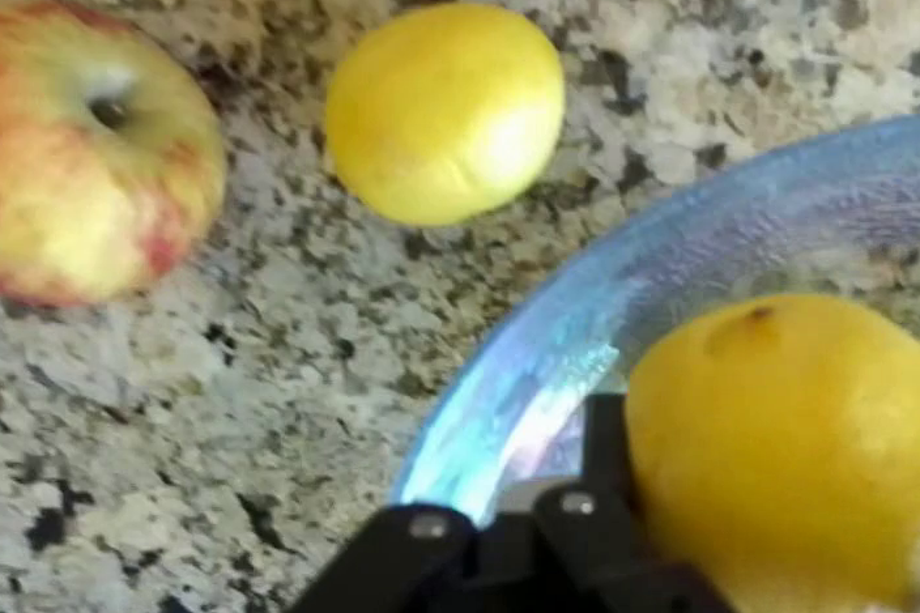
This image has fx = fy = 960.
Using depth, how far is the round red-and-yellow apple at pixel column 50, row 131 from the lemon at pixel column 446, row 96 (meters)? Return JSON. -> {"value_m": 0.097}
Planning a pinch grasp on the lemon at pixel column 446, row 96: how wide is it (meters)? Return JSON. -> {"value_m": 0.064}
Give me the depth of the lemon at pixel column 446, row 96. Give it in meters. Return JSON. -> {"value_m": 0.248}
